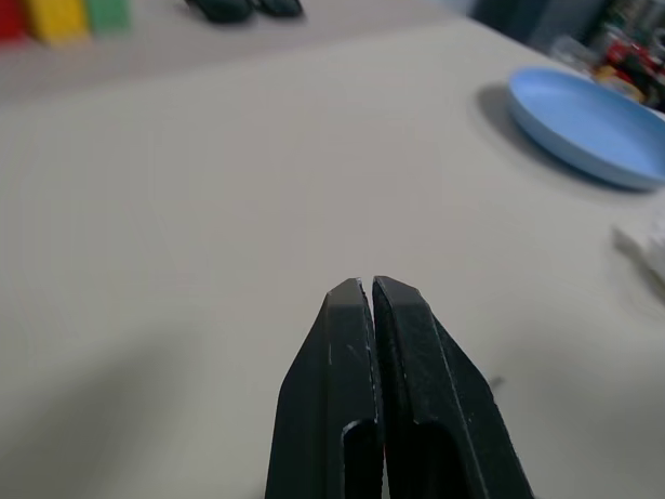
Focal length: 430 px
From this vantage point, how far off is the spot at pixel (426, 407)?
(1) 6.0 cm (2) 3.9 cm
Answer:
1
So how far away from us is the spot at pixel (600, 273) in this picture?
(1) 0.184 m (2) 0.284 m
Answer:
2
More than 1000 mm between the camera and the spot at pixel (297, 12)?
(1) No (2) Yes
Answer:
1
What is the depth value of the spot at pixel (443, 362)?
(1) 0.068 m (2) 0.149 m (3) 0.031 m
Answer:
1
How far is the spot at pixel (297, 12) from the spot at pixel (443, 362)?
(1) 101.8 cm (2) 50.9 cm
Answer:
2
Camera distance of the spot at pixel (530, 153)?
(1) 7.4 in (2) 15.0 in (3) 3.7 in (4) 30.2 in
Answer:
2
